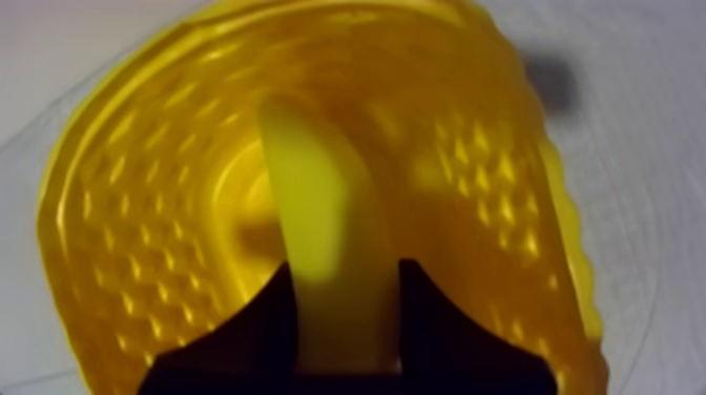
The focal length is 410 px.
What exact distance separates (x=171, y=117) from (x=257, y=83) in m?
0.04

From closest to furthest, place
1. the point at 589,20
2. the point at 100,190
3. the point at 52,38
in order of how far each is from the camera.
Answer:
the point at 100,190
the point at 589,20
the point at 52,38

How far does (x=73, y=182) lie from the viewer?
133mm

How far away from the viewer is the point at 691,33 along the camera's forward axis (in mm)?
191

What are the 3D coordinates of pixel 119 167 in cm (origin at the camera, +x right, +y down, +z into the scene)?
(-10.7, -1.4, 15.4)

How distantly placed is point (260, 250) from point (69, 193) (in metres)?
0.11

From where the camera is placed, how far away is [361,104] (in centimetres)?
19.6

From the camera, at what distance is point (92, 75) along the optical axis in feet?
0.78

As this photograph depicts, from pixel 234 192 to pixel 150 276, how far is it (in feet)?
0.22

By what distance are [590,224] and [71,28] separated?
375 millimetres

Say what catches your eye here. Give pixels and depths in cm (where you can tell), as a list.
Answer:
- banana (305, 179)
- yellow basket (125, 231): 16.3 cm

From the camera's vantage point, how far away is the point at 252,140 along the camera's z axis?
21.3cm

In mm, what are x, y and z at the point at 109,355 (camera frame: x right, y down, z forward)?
(-104, 64, 134)

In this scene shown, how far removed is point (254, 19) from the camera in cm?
12.7

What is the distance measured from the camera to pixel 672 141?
195 millimetres

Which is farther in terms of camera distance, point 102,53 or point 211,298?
point 102,53

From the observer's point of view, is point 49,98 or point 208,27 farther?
point 49,98

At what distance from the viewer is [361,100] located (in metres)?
0.19
